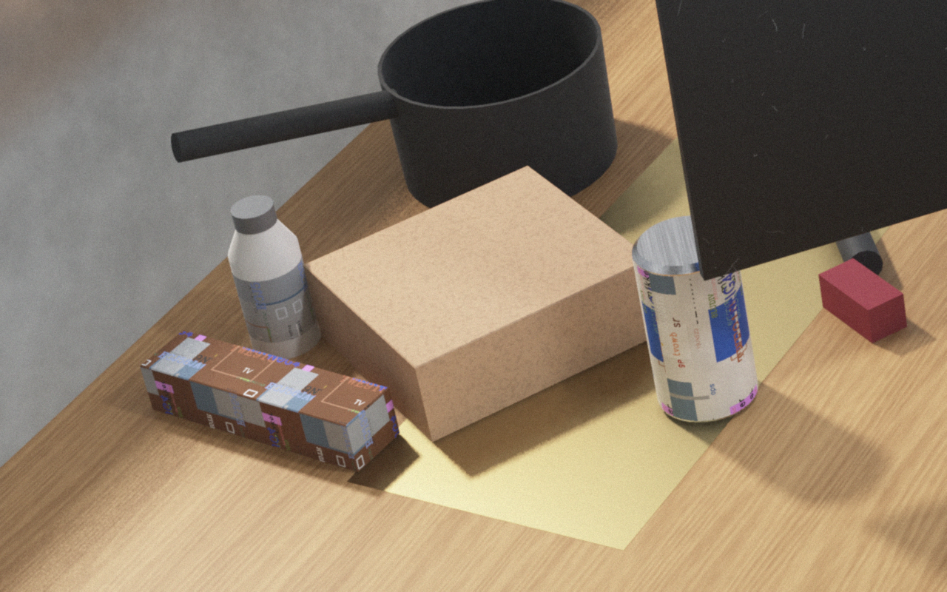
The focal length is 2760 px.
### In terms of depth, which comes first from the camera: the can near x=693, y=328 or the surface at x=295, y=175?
the can near x=693, y=328

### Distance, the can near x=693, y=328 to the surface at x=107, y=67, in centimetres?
about 66 cm

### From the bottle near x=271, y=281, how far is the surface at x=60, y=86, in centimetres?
about 34 cm

